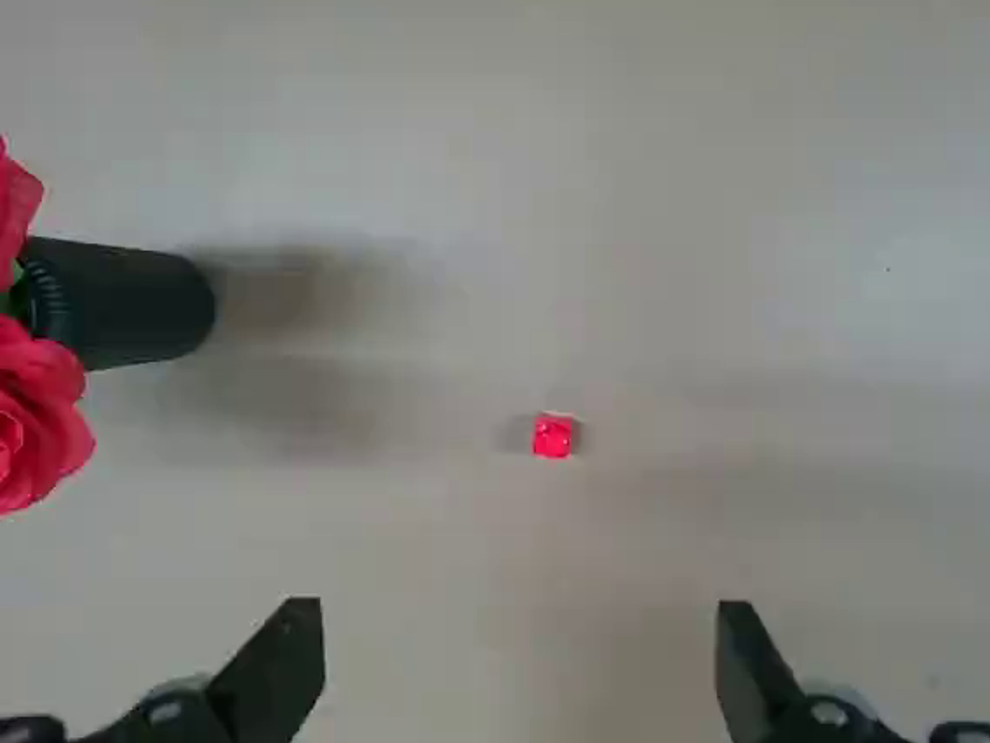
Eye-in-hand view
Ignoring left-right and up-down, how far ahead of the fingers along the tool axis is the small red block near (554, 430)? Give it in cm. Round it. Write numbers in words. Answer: Forty-one centimetres
